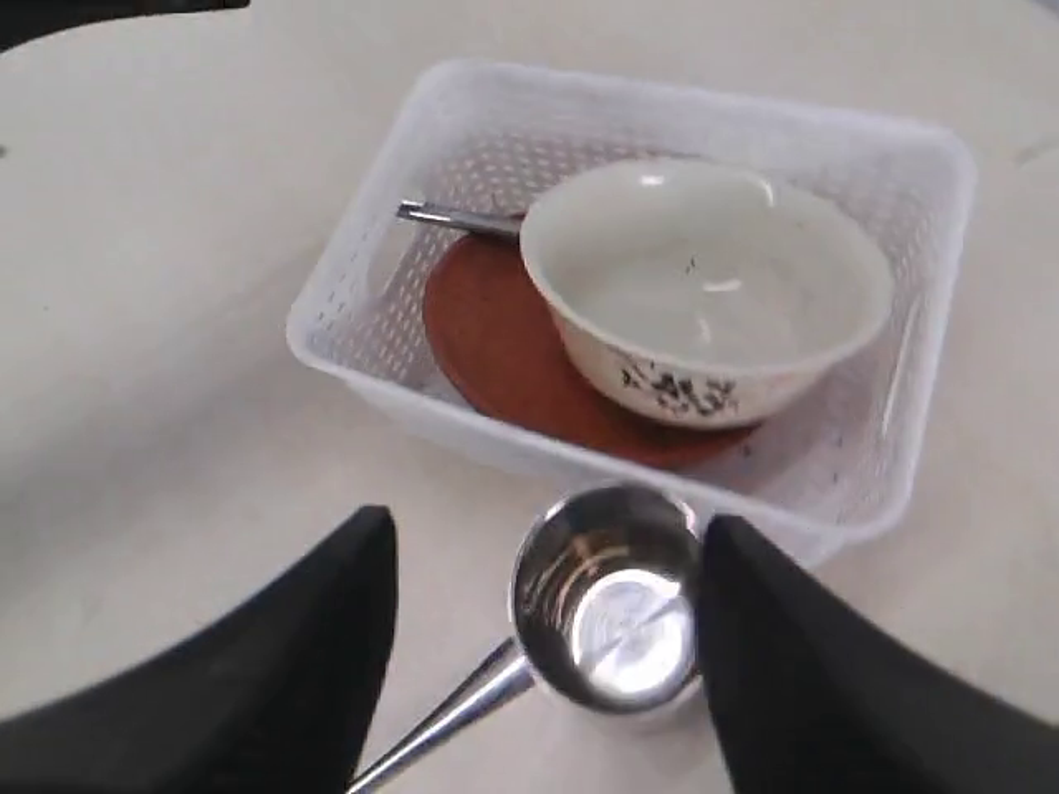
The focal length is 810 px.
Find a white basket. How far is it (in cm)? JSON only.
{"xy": [487, 133], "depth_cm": 36.9}
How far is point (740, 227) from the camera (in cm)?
32.2
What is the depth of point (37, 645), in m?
0.357
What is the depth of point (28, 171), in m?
0.507
